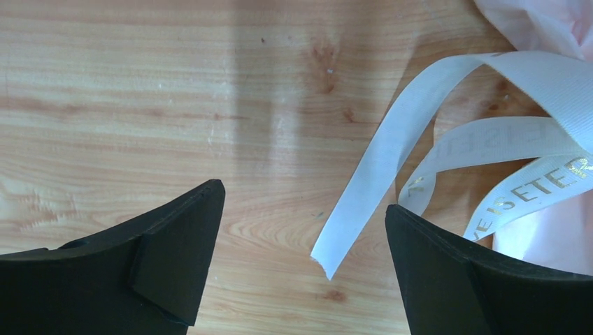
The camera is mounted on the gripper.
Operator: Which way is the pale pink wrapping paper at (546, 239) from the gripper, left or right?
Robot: right
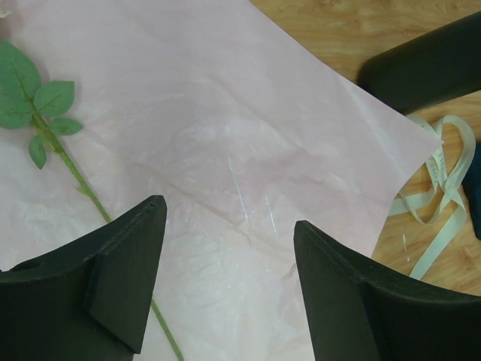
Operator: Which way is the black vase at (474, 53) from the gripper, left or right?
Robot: right
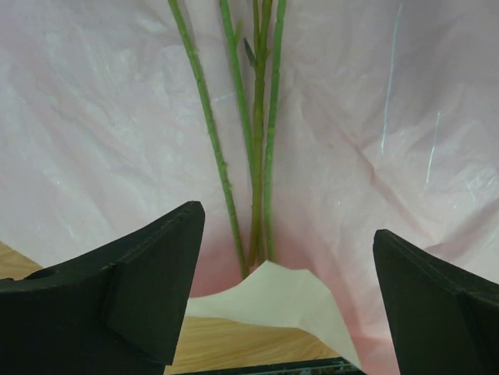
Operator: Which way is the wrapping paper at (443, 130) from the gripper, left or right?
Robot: right
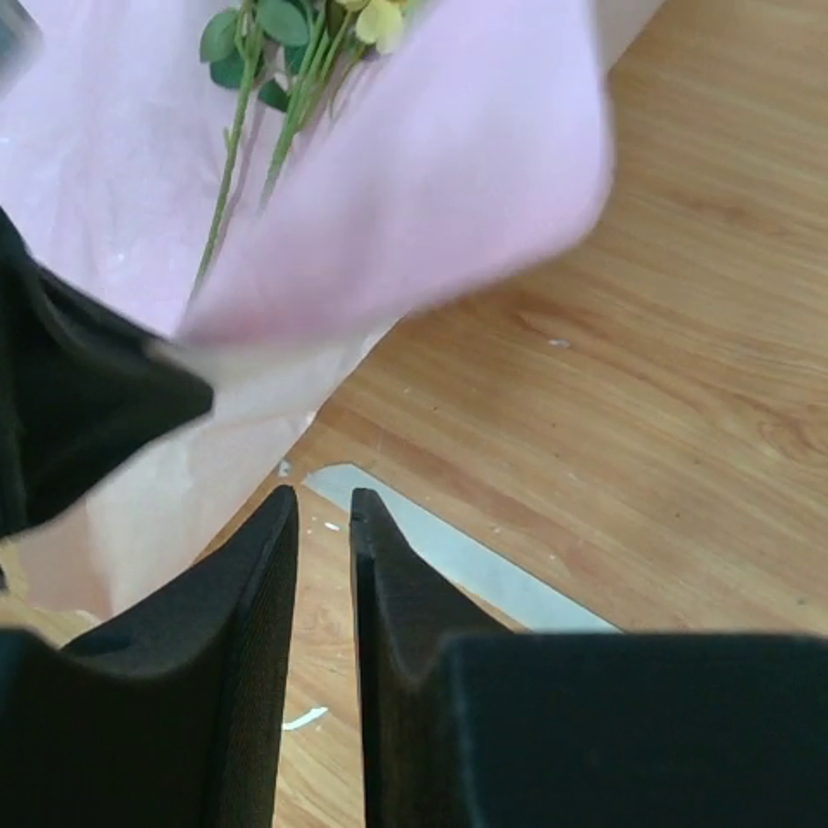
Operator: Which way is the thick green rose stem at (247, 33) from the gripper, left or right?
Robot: left
